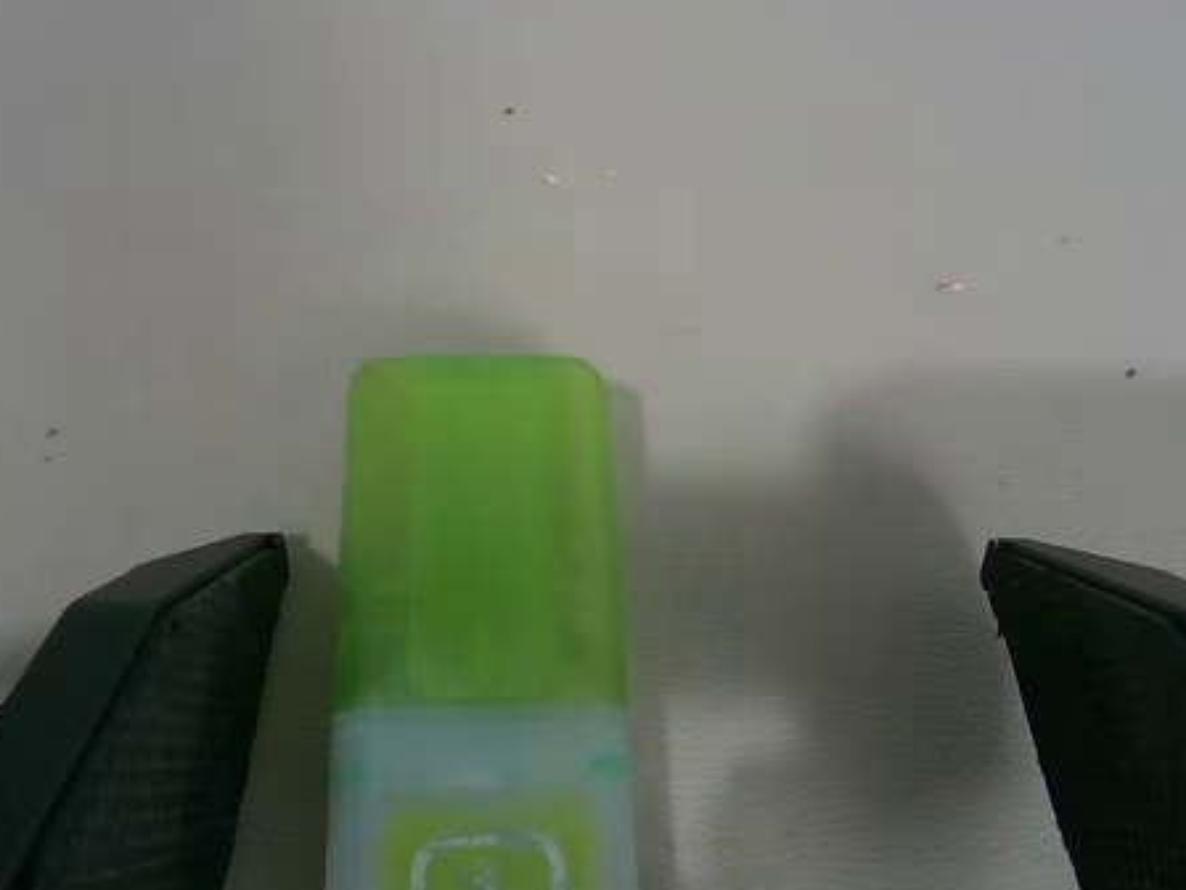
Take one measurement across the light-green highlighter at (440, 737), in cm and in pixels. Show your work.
True size ≈ 2.3 cm
Edge pixels: (332, 737), (631, 737)
Size in the image = 631 - 332 = 299 px
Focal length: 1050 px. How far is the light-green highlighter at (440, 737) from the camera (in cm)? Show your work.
Depth = focal length · true size / size in the image = 1050 · 2.3 / 299 = 8.1 cm
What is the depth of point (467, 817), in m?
0.08
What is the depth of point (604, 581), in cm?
8.6
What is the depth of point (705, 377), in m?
0.11
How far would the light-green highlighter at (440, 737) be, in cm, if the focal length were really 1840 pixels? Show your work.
Depth = focal length · true size / size in the image = 1840 · 2.3 / 299 = 14.2 cm
